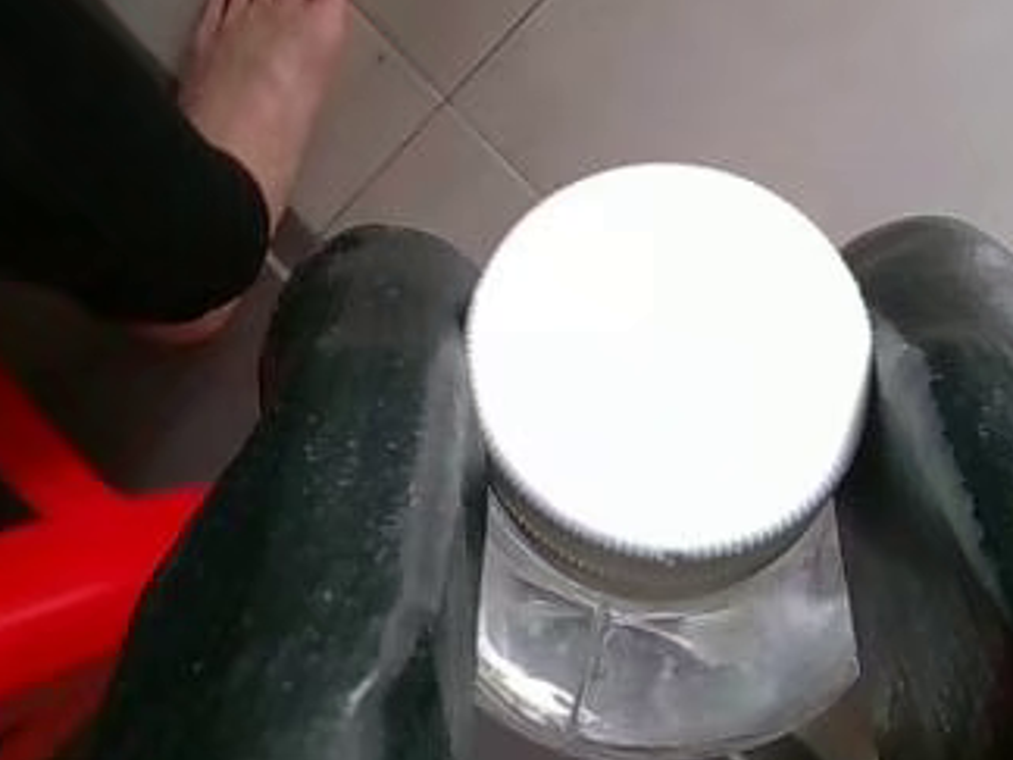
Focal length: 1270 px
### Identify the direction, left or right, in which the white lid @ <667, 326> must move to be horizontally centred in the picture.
left

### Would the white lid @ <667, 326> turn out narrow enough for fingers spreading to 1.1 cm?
no

